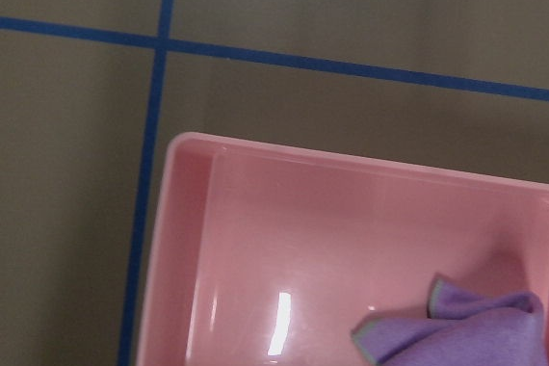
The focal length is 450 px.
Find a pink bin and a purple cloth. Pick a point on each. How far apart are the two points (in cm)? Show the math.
Pink bin: pixel (289, 255), depth: about 37.7 cm
Purple cloth: pixel (461, 341), depth: about 33.3 cm
Offset in the image plane: about 14.2 cm
Depth offset = 37.7 - 33.3 = 4.4 cm
Total distance = sqrt(offset in the image plane^2 + depth offset^2) = sqrt(14.2^2 + 4.4^2) = 14.9 cm
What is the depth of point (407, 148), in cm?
38.5
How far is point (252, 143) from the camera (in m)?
0.278
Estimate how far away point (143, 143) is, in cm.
37.7
